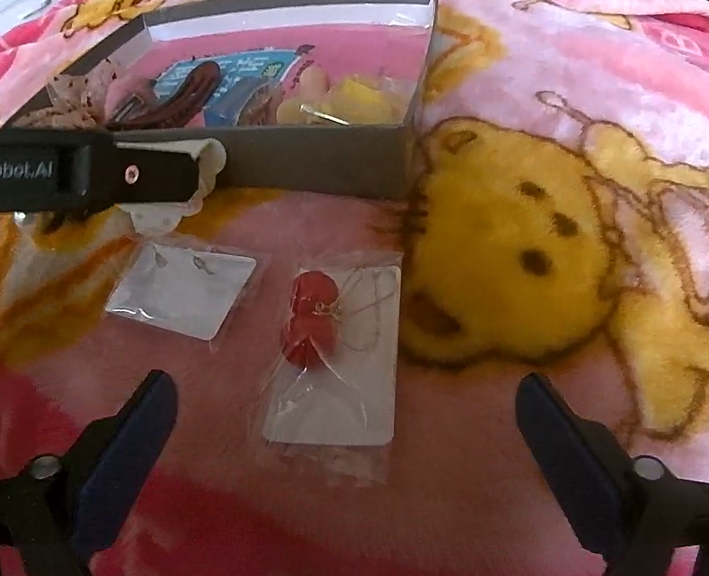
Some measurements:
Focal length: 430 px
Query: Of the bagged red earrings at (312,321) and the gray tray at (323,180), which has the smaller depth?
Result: It's the bagged red earrings.
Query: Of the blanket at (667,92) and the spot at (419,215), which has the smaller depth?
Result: It's the spot at (419,215).
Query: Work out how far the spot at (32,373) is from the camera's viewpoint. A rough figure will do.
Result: Depth: 15 cm.
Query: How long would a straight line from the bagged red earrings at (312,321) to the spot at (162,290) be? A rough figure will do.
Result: They're about 7 cm apart.
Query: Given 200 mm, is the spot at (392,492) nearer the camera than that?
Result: Yes.
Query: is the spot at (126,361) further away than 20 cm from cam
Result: No.
